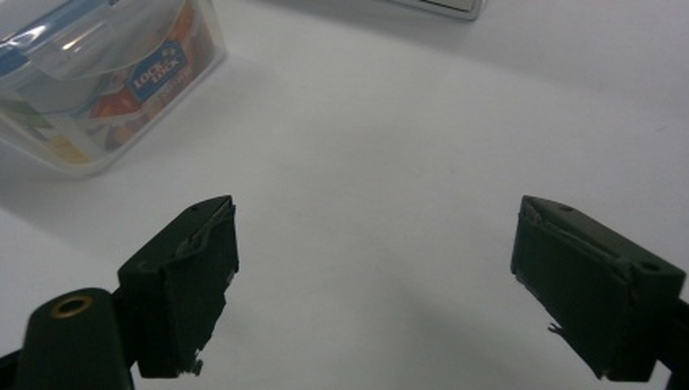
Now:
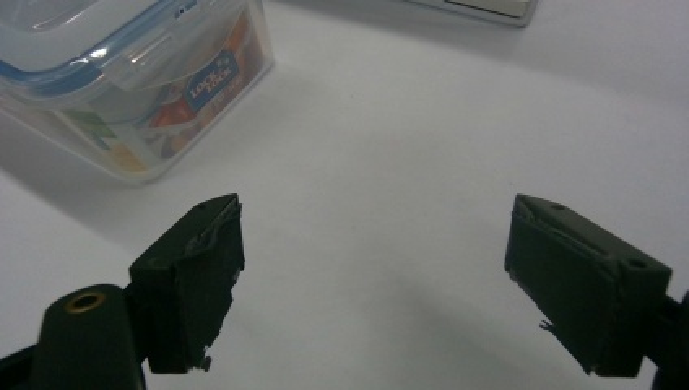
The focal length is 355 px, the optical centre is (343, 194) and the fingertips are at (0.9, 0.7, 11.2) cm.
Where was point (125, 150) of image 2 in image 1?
[65, 141]
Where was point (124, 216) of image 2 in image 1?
[68, 211]
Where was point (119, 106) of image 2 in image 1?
[53, 95]
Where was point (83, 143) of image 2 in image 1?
[16, 134]
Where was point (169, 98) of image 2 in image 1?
[110, 88]
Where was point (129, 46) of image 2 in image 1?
[58, 32]
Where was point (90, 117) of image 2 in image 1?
[21, 107]
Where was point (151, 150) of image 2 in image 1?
[94, 141]
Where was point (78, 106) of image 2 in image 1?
[6, 94]
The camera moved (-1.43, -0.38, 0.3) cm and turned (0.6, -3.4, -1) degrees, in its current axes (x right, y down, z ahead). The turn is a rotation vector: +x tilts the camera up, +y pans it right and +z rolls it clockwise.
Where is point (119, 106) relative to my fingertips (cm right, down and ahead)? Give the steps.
Same point in image 1: (53, 95)
Lens distortion: small
Corrected for the turn = (53, 95) rotated by (-0.6, 3.4, 1) degrees = (89, 99)
Disparity in x = 89 - 119 = -30 px
Pixels from centre = 89 - 343 = -254 px
Depth = (focal length * move right - pixels from centre * move ahead) / disparity = (355 * (-1.43) - (-254) * 0.3) / (-30) = (-507.65 - (-76.2)) / (-30) = -431.45 / (-30) = 14.4 cm
Right of the camera = (x - centre x) * depth / focal length = (119 - 343) * 14.4 / 355 = -9.1 cm
Down from the camera = (y - centre y) * depth / focal length = (106 - 194) * 14.4 / 355 = -3.6 cm
From the fingertips = (right, down, depth) - fingertips = (-9.1, -3.6, 14.4) - (0.9, 0.7, 11.2) = (-10.0, -4.3, 3.2) cm
Between the fingers? no
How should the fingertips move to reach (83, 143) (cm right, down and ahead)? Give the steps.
Same point in image 1: (16, 134)
Lens distortion: small
Corrected for the turn = (16, 134) rotated by (-0.6, 3.4, 1) degrees = (54, 136)
Disparity in x = 54 - 83 = -29 px
Pixels from centre = 54 - 343 = -289 px
Depth = (focal length * move right - pixels from centre * move ahead) / disparity = (355 * (-1.43) - (-289) * 0.3) / (-29) = (-507.65 - (-86.7)) / (-29) = -420.95 / (-29) = 14.5 cm
Right of the camera ≈ -10.8 cm
Down from the camera ≈ -2.1 cm
From the fingertips = (right, down, depth) - fingertips = (-10.8, -2.1, 14.5) - (0.9, 0.7, 11.2) = (-11.7, -2.8, 3.3) cm
Between the fingers? no
